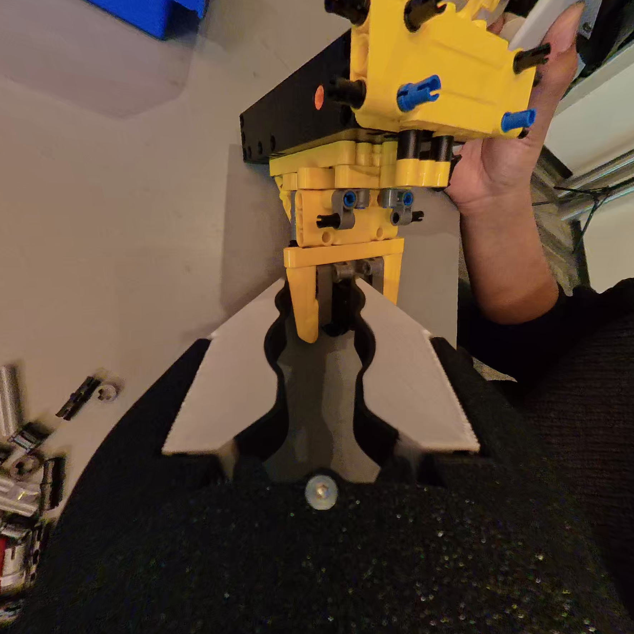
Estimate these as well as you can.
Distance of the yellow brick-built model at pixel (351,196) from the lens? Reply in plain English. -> Approximately 12 cm.
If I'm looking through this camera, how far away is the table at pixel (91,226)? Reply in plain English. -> The table at pixel (91,226) sits about 13 cm away.
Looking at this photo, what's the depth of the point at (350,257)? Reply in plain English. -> 14 cm.
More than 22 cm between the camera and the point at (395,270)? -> no
